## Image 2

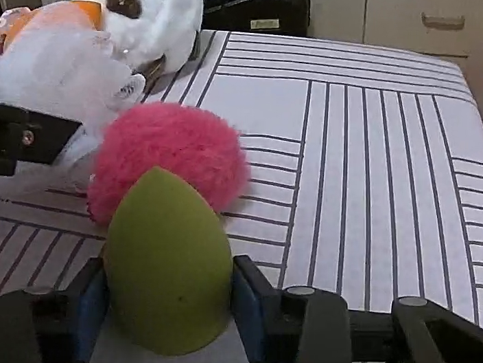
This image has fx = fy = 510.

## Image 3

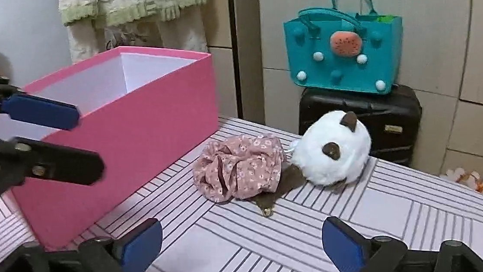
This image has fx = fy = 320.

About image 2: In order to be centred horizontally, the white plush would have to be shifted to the right.
